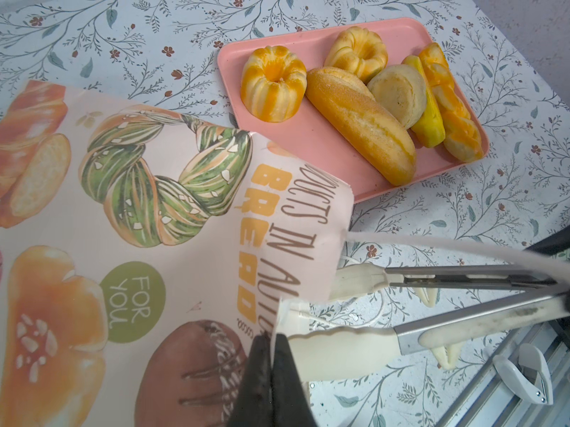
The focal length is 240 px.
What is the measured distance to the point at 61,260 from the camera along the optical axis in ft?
0.421

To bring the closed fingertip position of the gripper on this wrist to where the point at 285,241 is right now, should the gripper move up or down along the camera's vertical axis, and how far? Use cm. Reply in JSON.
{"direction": "up", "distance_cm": 3.7}

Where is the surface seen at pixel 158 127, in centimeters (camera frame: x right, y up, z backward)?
(-8.3, 5.2, -15.1)

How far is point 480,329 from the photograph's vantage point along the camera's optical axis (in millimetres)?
150

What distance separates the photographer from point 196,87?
332 millimetres

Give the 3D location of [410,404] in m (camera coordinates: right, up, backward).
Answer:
(0.143, -0.207, -0.289)

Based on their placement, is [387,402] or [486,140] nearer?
[387,402]

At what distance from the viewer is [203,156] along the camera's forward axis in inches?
5.83

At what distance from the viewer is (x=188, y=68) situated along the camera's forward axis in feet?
1.106

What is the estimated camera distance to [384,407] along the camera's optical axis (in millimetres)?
282

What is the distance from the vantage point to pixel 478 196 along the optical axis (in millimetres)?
389

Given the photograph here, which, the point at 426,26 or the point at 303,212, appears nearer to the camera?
the point at 303,212

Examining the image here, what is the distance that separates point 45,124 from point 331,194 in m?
0.189

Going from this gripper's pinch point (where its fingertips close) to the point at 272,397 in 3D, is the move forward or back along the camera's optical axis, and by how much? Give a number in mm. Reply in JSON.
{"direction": "back", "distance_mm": 27}

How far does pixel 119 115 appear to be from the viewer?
0.153m

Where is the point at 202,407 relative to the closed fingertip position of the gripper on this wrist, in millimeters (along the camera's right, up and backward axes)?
(-30, -31, -11)

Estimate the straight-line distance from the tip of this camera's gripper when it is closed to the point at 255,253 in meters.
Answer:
0.040

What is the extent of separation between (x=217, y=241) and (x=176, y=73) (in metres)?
0.305

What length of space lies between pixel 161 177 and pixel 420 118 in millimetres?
349

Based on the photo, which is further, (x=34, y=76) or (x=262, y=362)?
(x=34, y=76)

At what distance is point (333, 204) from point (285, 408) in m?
0.085

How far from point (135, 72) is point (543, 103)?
703 millimetres

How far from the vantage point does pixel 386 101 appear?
334 millimetres

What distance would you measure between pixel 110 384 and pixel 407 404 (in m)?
0.312

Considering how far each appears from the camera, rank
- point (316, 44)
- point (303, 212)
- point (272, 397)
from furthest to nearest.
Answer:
point (316, 44) > point (303, 212) > point (272, 397)

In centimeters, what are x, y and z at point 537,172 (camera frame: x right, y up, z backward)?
(41.8, 6.4, -42.9)

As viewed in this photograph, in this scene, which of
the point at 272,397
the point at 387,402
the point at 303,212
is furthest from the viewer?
the point at 387,402
